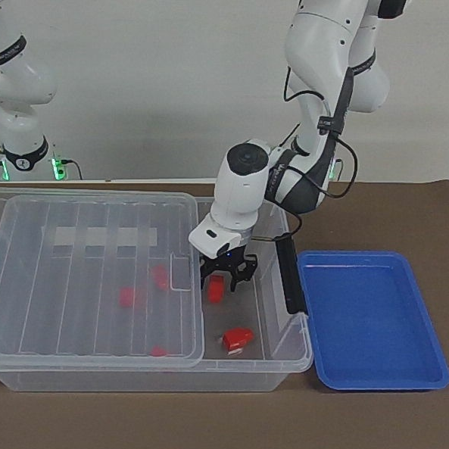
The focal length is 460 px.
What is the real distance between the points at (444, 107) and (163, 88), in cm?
110.2
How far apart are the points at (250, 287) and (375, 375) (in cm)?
31.5
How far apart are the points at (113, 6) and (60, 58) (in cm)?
26.0
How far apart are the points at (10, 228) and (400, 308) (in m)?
0.849
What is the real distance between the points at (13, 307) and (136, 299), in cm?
21.4
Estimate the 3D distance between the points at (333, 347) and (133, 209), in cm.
50.4
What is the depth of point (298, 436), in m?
0.864
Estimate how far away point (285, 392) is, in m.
0.917
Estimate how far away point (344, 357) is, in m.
0.953
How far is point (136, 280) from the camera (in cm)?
85.1
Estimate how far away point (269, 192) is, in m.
0.836
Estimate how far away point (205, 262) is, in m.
0.952
